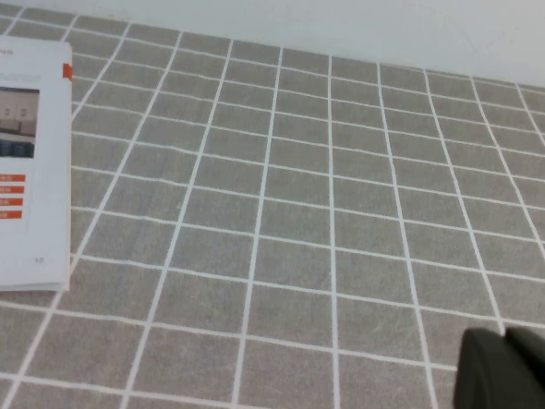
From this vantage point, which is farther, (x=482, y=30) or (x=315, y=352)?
(x=482, y=30)

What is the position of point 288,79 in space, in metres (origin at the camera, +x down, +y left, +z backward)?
(-0.115, -0.015, -0.520)

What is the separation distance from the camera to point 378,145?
462mm

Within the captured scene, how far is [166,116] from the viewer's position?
1.449ft

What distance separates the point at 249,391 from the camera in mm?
272

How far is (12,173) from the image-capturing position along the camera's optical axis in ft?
1.171

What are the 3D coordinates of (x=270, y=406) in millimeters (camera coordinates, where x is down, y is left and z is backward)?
(97, 1, -268)

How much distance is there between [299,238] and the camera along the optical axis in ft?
1.185

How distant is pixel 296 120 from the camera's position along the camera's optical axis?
1.537 ft

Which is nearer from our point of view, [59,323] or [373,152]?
[59,323]

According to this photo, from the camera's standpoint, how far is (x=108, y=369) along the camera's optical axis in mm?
267

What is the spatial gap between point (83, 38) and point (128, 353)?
341 millimetres

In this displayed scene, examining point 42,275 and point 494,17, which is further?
point 494,17

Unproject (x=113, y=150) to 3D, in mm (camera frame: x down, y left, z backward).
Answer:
(-38, 112, -397)

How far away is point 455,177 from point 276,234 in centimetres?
17.1

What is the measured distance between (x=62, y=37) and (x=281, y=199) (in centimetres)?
27.1

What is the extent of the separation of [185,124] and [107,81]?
82 mm

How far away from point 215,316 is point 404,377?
0.345 ft

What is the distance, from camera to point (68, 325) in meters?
0.282

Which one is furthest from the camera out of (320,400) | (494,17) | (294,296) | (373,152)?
(494,17)

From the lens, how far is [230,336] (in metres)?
0.294

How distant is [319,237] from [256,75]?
211 millimetres

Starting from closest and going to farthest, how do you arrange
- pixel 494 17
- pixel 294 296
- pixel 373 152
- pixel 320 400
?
1. pixel 320 400
2. pixel 294 296
3. pixel 373 152
4. pixel 494 17
